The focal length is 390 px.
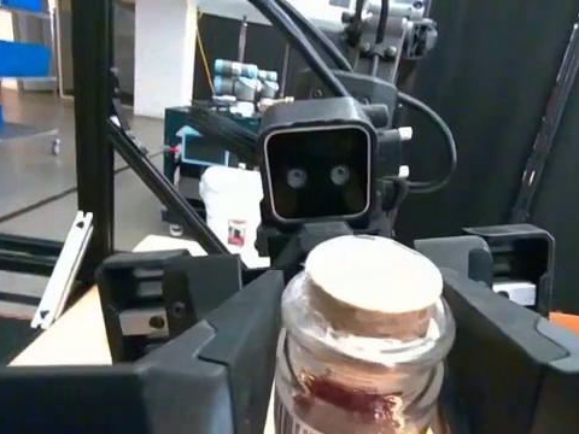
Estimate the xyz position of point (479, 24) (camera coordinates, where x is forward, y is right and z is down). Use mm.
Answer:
(1173, 592, -600)

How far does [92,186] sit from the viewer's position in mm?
533

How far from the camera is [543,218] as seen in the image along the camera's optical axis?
44.47 inches

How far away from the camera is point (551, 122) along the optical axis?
105.6cm

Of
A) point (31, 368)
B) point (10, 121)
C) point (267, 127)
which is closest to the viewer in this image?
point (31, 368)

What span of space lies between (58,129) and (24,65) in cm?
62.9

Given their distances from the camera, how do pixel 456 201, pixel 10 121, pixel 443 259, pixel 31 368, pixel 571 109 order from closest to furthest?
pixel 31 368 < pixel 443 259 < pixel 571 109 < pixel 456 201 < pixel 10 121

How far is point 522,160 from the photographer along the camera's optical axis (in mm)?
1122

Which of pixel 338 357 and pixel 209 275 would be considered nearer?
pixel 338 357

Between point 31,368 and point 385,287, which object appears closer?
point 31,368

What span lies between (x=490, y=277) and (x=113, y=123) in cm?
48.9

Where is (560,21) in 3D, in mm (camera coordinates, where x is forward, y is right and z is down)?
(1017, 745, -540)

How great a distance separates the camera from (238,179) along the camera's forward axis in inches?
83.49

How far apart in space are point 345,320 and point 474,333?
0.084ft

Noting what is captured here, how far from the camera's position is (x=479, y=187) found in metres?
1.21

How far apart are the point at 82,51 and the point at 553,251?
1.714 ft

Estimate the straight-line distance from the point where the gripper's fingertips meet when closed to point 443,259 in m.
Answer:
0.05

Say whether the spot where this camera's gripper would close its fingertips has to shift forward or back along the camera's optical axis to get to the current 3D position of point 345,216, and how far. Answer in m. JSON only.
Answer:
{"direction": "forward", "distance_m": 0.066}

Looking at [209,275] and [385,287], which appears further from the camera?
[209,275]

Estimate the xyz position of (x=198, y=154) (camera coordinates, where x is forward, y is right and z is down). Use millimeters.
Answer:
(2617, -590, -406)

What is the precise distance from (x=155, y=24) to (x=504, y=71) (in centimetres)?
399.5

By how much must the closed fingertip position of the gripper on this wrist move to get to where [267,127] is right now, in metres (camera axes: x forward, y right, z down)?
(0.052, -0.027, -0.055)

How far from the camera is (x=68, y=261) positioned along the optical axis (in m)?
0.52

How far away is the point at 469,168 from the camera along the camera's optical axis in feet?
4.02

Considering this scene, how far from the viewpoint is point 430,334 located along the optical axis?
0.259ft

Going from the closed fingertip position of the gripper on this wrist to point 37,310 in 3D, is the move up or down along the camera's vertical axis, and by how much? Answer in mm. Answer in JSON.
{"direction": "down", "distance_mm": 94}

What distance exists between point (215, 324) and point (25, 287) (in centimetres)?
63.2
